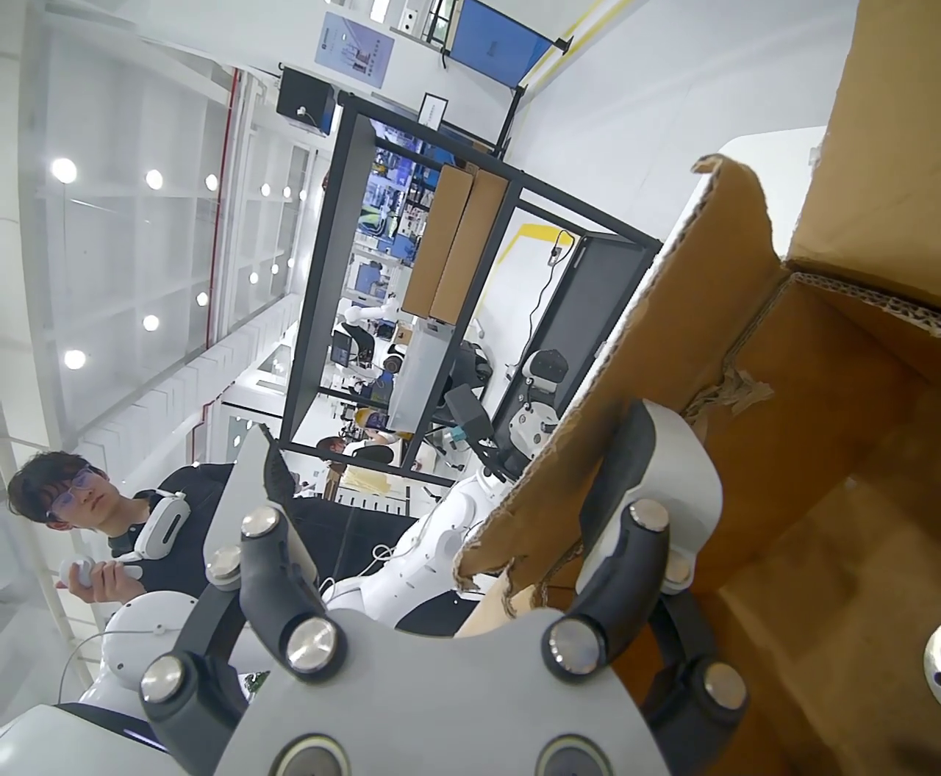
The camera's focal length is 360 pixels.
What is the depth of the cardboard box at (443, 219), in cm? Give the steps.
Real size ~ 30.3 cm
Edges: (415, 314), (459, 169)
Size in the image = sqrt((459 - 415)**2 + (314 - 169)**2) = 152 px
Depth = focal length * real size / size in the image = 360 * 30.3 / 152 = 71.8 cm
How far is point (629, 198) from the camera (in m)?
1.567
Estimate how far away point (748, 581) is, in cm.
25.9
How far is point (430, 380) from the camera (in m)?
0.837
